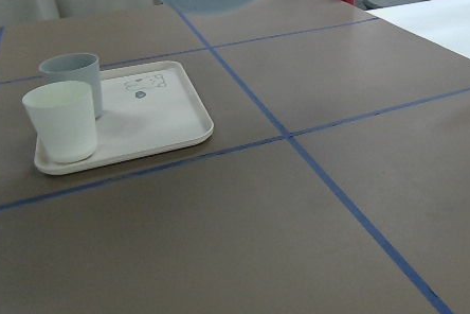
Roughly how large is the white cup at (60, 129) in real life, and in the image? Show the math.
Actual size ~ 10.4 cm
Edges: (55, 83), (64, 162)
Size in pixels = sqrt((64 - 55)**2 + (162 - 83)**2) = 80 px
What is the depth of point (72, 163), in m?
0.627
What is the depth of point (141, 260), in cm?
47.0
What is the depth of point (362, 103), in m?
0.790
